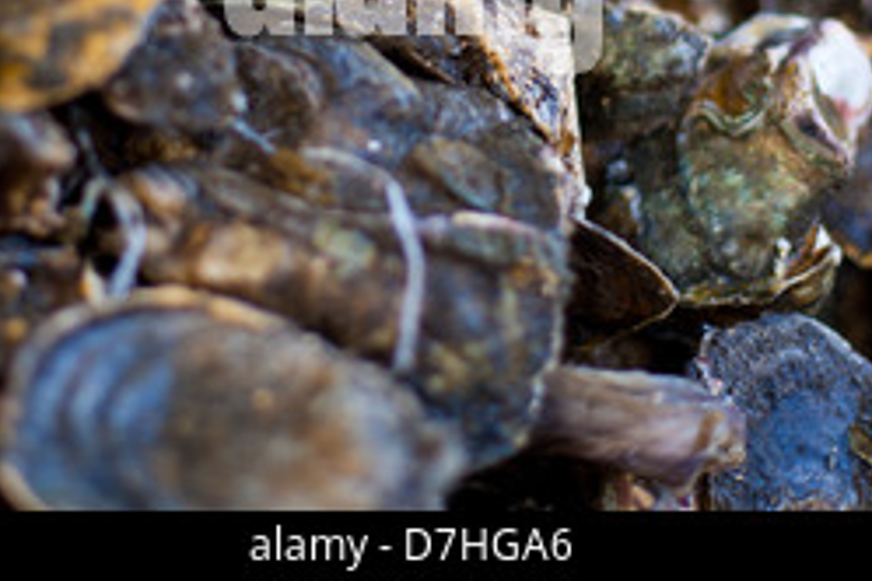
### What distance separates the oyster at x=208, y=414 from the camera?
Seen from the camera, the oyster at x=208, y=414 lies at a depth of 37.8 cm.

